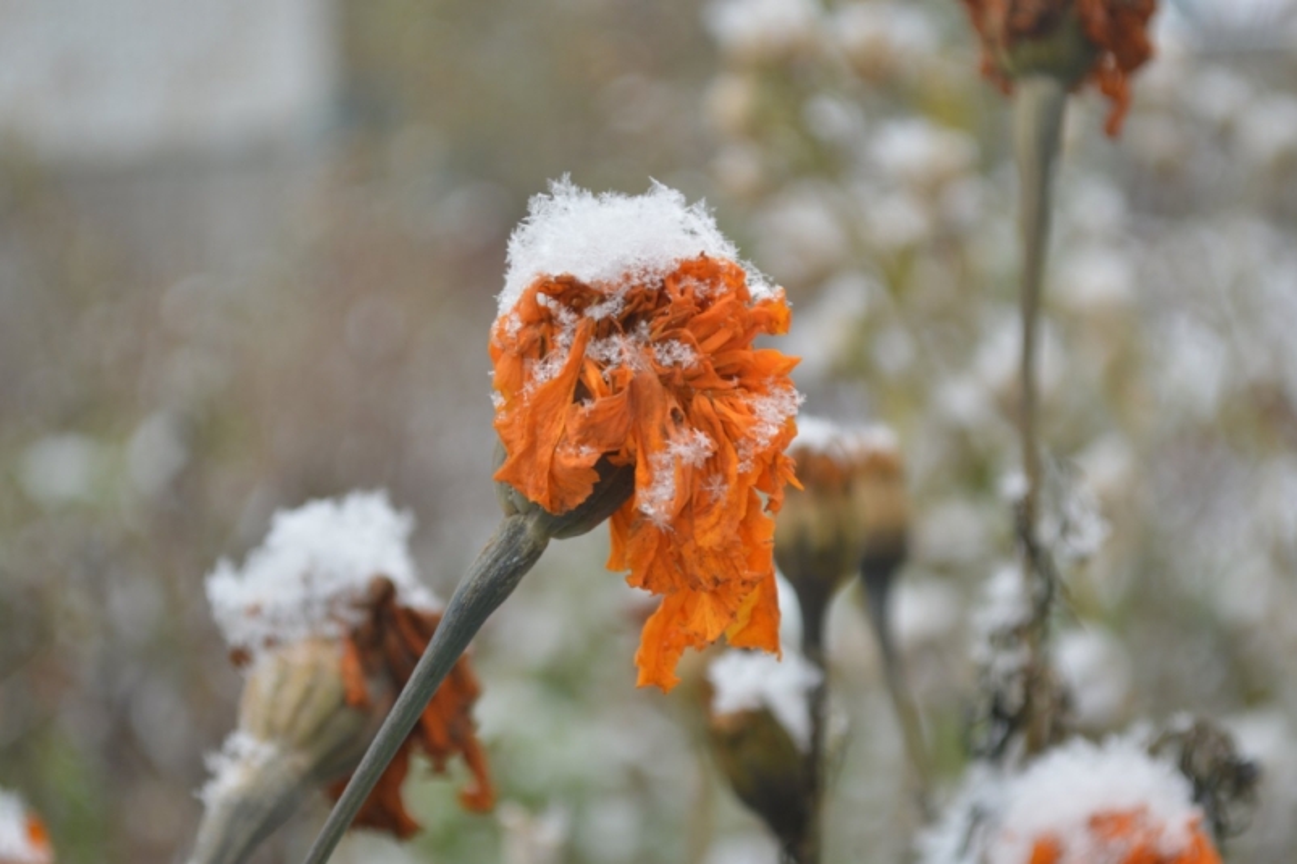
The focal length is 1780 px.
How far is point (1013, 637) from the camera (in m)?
0.30
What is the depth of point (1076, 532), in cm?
30.6
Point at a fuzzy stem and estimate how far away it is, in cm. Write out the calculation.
Location: (1037, 234)
Endpoints: (1032, 748), (1037, 75)
Size in pixels = √((1037 - 1032)² + (748 - 75)²) = 673 px
Actual size ≈ 11.0 cm
Depth = focal length × actual size / size in pixels = 1780 × 11.0 / 673 = 29.1 cm
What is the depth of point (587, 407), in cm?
21.7
